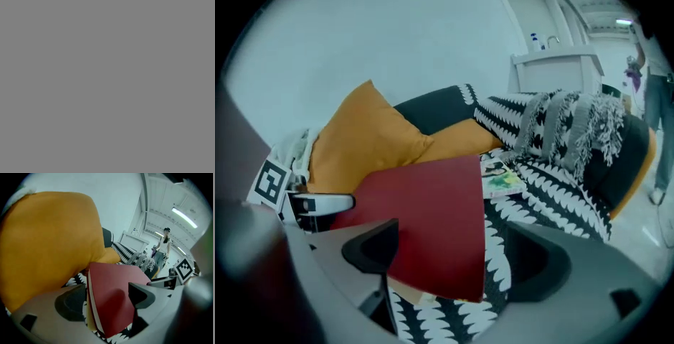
> Depth of the spot at 111,219 from the viewer? Answer in m.
0.495
> Need to know the nearer one: the spot at 106,255 or the spot at 120,246.
spot at 106,255
> How far is the spot at 82,277 from me, looking through this camera? Answer in m.
0.231
> In this image, is the spot at 112,222 over 0.3 metres away from the camera? Answer yes or no.
yes
> What's the spatial distance between the spot at 120,246 and the spot at 88,233? Answer in m.
0.456
